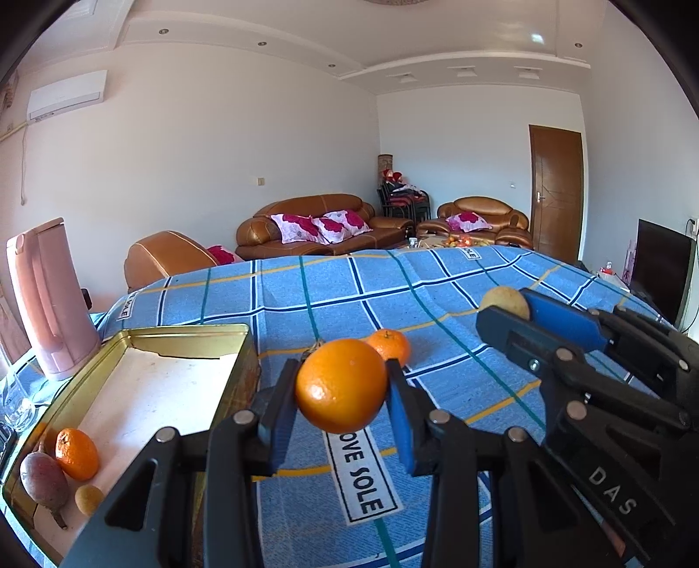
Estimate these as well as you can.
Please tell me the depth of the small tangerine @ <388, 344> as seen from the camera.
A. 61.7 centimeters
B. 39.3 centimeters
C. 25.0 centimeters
C
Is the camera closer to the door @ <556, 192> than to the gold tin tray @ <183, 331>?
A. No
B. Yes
A
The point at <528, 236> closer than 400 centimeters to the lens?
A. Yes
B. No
A
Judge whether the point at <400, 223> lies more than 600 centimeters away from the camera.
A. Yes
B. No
B
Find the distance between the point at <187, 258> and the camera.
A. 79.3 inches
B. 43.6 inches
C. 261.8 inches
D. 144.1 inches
B
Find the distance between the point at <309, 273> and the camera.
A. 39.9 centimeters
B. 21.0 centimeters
A
